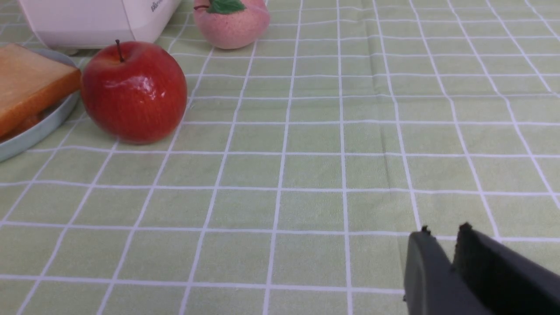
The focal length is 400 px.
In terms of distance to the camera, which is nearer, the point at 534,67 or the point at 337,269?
the point at 337,269

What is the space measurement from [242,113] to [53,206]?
166 mm

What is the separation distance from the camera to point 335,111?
0.355 meters

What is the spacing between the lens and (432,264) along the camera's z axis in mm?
93

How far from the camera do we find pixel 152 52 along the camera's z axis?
305 millimetres

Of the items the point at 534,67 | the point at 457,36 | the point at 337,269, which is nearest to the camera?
the point at 337,269

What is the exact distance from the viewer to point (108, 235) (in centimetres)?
27.1

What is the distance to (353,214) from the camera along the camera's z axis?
0.892 ft

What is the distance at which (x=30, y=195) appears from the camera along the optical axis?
301mm

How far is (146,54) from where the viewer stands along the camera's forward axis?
0.300 meters

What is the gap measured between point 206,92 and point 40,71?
0.486ft

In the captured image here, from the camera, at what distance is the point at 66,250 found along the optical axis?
0.866 feet

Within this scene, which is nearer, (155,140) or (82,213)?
(82,213)

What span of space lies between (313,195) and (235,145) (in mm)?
86

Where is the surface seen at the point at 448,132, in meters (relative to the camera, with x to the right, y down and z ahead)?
(0.131, -0.026, 0.326)

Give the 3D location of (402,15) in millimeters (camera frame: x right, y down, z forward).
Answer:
(138, -181, 483)

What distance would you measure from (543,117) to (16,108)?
433 mm
